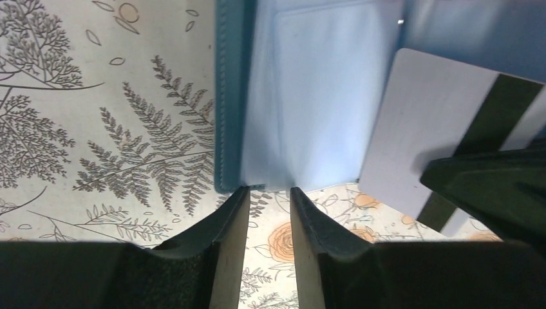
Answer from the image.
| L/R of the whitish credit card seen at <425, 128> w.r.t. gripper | right |
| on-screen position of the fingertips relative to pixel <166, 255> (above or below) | above |
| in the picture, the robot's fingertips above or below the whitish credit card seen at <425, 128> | below |
